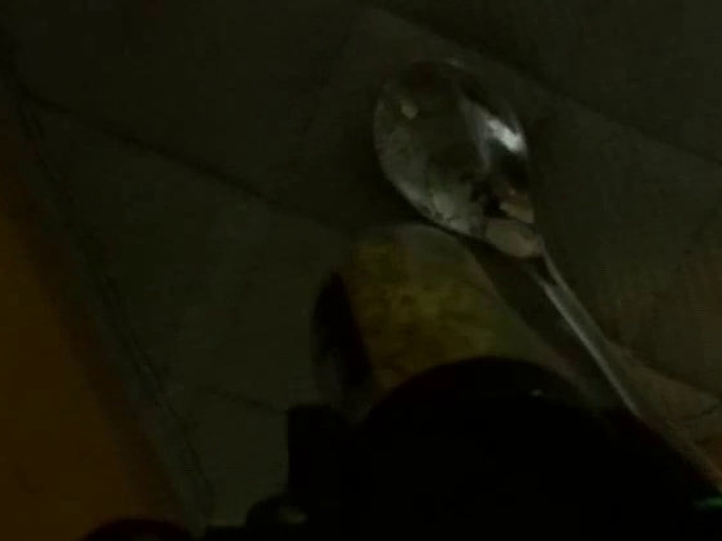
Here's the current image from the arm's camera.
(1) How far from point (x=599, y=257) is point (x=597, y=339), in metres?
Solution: 0.022 m
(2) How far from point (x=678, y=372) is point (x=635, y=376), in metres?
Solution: 0.012 m
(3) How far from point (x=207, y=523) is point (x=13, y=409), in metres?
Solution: 0.063 m
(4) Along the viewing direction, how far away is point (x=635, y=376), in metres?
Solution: 0.267 m
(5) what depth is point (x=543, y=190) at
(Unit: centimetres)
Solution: 25.2 cm
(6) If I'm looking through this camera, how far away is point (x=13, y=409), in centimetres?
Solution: 25.6 cm
